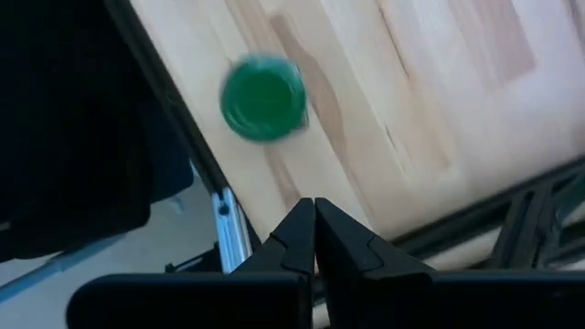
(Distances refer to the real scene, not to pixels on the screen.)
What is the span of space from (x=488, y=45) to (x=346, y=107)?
12.3 centimetres

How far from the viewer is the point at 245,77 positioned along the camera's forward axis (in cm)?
14.8

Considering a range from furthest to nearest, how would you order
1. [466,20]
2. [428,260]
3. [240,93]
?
[428,260], [466,20], [240,93]

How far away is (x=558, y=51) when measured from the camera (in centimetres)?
23.5

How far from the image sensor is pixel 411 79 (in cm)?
24.5

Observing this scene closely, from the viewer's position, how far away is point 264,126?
15.1cm

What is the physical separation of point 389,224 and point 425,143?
0.08 m

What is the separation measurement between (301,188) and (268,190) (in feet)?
0.10

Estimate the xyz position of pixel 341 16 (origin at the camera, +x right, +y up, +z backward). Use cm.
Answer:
(4.1, 12.0, -24.0)

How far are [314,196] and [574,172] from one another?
8.46 inches

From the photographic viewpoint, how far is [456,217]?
0.26 meters

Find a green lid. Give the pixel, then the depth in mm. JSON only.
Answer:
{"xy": [263, 98], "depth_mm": 149}

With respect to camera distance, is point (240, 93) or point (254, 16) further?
point (254, 16)

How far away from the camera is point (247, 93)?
0.488 ft

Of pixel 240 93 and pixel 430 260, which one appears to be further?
pixel 430 260

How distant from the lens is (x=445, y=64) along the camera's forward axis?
0.793 ft

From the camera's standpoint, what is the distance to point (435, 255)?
268 millimetres

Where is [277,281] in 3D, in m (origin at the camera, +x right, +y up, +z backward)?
(-0.002, -0.014, -0.035)
